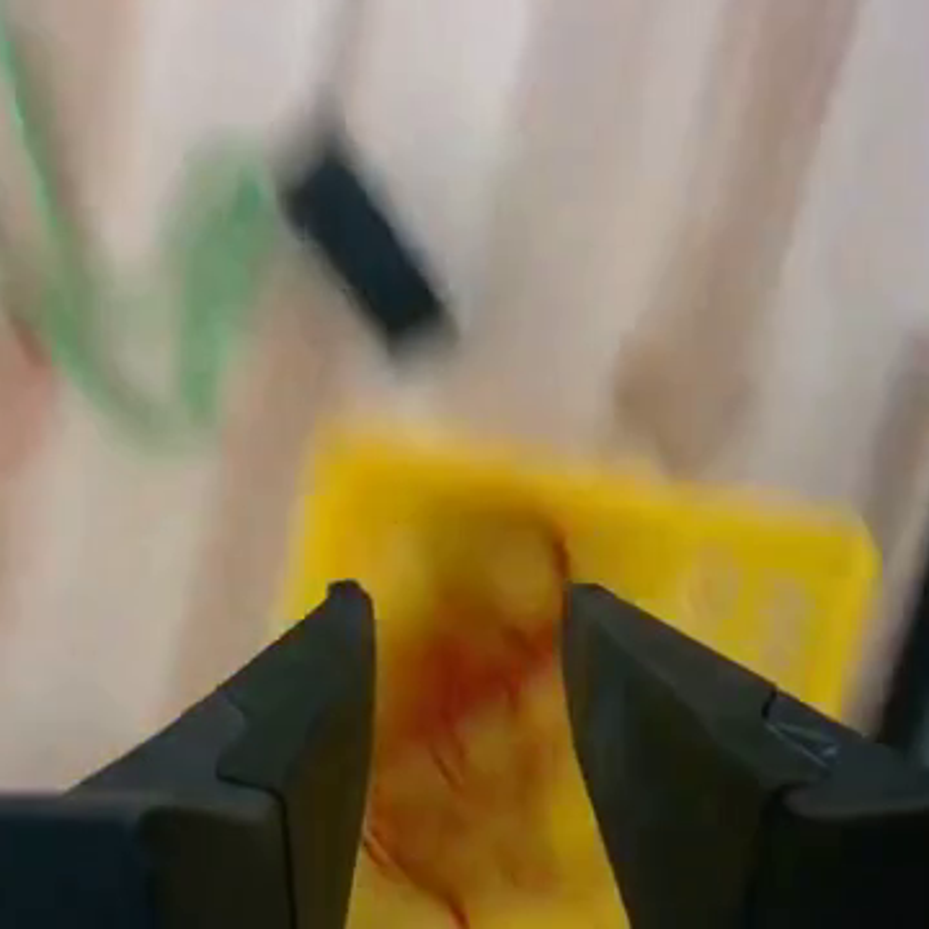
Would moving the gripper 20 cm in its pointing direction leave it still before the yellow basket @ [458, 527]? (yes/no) No
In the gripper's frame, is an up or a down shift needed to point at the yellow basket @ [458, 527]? Down
